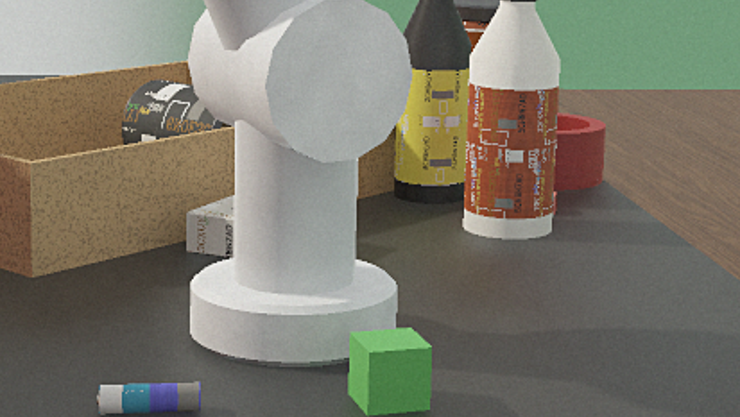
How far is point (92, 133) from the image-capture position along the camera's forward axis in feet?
4.648

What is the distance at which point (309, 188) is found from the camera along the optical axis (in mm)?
905

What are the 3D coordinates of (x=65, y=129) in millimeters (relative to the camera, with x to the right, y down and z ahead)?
(-256, -67, 1394)

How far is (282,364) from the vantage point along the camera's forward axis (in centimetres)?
90.3

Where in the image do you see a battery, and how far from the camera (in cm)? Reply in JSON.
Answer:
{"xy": [149, 398], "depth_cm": 82.6}

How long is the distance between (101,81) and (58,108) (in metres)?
0.050

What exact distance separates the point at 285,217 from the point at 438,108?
15.33 inches

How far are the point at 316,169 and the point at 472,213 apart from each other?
12.51 inches

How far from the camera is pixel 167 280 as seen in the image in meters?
1.066

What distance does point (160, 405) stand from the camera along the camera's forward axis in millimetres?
827

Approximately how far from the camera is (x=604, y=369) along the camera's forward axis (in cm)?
91.1

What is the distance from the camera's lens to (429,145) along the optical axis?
4.205 ft

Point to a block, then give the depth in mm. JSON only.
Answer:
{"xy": [389, 371], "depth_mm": 832}

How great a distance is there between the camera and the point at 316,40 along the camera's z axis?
0.869 m

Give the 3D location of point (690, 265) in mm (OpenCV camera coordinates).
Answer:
(223, 40, 1130)
